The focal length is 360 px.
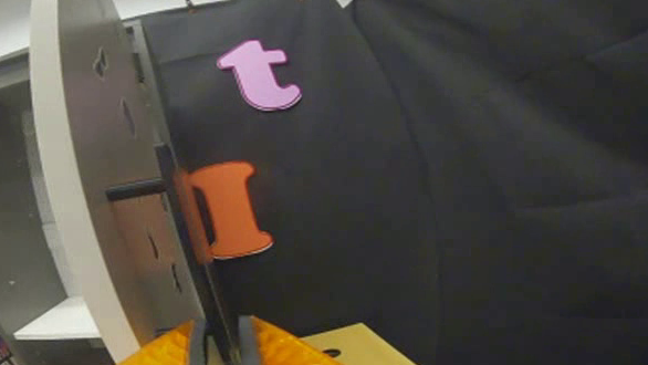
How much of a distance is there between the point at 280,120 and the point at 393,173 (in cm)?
35.7

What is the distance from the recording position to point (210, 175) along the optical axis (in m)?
0.896

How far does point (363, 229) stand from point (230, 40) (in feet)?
2.335

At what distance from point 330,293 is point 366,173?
0.393 m

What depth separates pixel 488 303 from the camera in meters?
0.892

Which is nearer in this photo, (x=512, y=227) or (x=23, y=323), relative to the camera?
(x=23, y=323)

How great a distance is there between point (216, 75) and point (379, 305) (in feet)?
2.873

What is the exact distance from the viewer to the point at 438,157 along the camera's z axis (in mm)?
983

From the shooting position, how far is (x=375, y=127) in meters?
1.022

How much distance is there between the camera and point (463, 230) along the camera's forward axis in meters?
0.952

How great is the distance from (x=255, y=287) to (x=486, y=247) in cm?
63.7

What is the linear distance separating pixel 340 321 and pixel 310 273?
198 millimetres

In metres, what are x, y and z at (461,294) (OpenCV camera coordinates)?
(0.425, 0.356, 0.969)

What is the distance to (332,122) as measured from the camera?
990 mm

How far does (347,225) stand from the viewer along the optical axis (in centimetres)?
98.4

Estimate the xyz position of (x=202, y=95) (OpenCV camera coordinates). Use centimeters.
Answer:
(-31.1, -27.1, 90.4)

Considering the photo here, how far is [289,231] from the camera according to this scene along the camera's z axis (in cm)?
94.7

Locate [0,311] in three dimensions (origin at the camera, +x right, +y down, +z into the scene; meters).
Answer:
(-0.550, 0.267, 0.408)

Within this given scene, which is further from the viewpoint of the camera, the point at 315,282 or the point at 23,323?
the point at 315,282

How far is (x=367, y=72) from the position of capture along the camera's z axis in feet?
3.396

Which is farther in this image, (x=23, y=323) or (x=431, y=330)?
(x=431, y=330)
